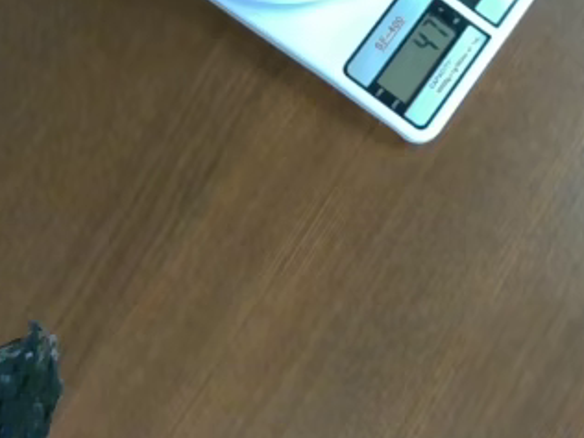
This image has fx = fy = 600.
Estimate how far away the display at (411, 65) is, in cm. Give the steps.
Actual size: about 5.0 cm
Opposite edges: (390, 94), (443, 22)
Size in pixels = sqrt((443 - 390)^2 + (94 - 22)^2) = 89 px
Distance = focal length * actual size / size in pixels = 600 * 5.0 / 89 = 33.7 cm
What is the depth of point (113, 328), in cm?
32.0
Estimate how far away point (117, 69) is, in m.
0.349
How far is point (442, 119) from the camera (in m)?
0.326
